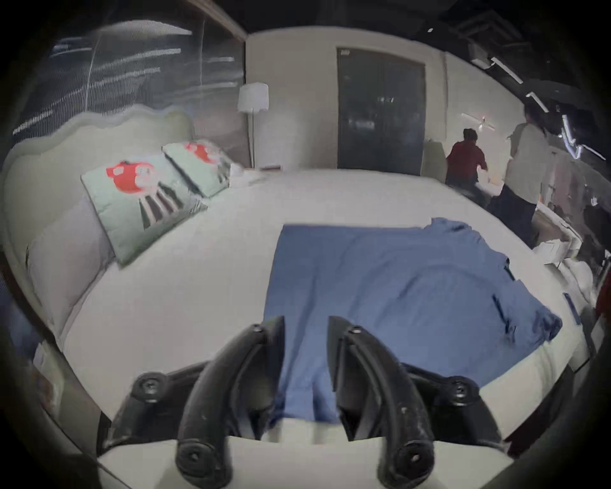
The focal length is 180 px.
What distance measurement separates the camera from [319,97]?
6.646ft

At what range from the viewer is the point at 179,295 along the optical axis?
0.274 meters

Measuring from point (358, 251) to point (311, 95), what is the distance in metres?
2.701

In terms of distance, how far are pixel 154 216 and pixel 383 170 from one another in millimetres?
2954

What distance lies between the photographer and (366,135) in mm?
2298

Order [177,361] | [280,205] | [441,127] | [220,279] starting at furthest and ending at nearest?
[441,127] → [280,205] → [220,279] → [177,361]

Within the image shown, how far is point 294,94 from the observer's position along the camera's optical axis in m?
2.010

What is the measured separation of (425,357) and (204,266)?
0.420 meters

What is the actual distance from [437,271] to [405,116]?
2.941m

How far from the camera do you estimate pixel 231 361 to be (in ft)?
0.200

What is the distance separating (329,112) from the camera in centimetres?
215.0

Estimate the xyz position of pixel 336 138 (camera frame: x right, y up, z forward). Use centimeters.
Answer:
(45.0, 157.0, 236.8)

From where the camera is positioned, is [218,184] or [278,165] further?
[278,165]

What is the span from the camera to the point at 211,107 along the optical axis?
1344 millimetres

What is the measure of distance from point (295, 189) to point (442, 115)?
3.127m

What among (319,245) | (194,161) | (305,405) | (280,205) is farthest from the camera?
(194,161)

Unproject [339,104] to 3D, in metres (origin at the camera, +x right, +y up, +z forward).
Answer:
(0.483, 2.020, 2.071)

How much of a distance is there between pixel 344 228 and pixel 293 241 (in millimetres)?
143

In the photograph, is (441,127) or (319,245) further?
(441,127)

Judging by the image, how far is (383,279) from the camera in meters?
0.304

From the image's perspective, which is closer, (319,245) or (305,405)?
(305,405)

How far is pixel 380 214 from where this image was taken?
0.545 metres

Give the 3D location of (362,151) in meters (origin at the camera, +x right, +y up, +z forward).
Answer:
(0.859, 1.425, 2.439)
